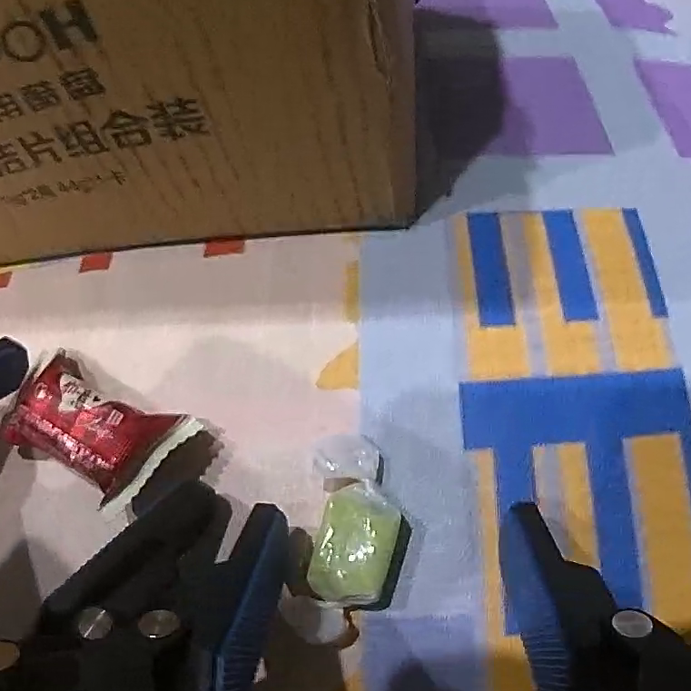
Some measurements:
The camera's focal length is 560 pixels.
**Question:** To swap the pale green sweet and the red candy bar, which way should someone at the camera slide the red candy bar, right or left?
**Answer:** Right.

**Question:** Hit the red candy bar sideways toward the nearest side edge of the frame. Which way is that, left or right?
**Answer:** Left.

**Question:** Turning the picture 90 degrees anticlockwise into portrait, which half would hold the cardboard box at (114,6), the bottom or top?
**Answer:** Bottom.

